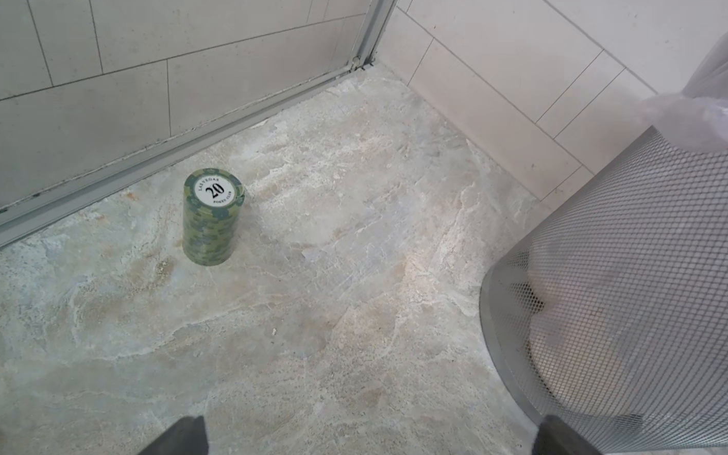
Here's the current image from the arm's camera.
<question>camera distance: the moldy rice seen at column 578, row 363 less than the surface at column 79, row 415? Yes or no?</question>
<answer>No</answer>
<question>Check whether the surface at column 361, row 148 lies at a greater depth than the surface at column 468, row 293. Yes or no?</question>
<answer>Yes</answer>
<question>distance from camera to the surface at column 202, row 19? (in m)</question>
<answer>About 0.320 metres</answer>
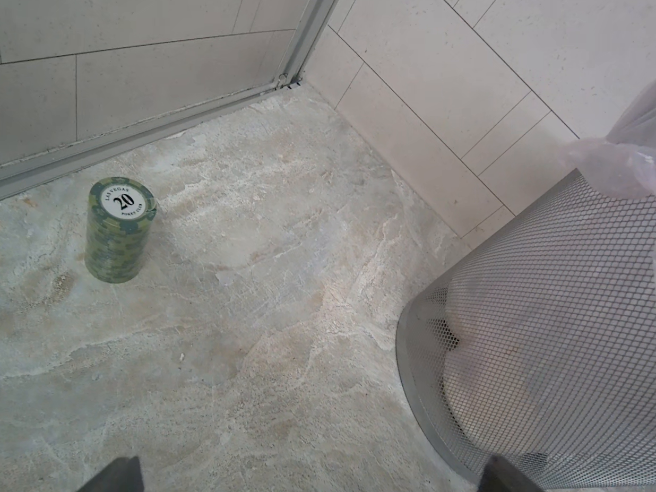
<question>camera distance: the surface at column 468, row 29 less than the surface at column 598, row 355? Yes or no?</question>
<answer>No</answer>
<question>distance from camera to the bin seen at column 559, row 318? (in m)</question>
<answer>About 0.266 metres</answer>
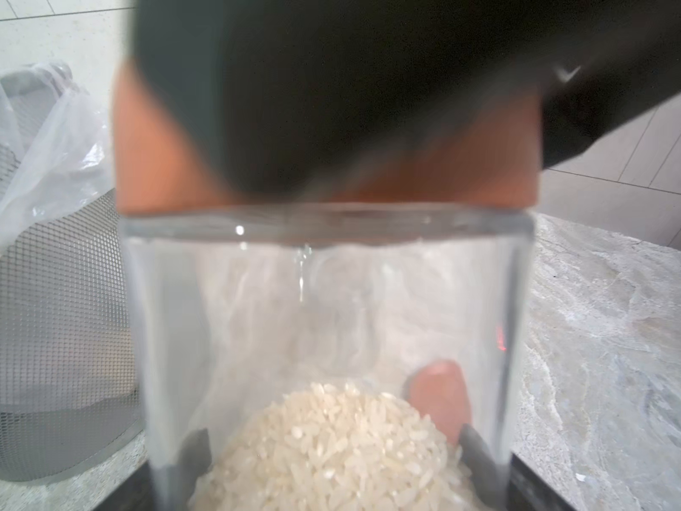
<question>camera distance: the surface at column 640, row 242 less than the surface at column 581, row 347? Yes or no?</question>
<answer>No</answer>
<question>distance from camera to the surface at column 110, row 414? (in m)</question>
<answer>About 0.288 metres</answer>
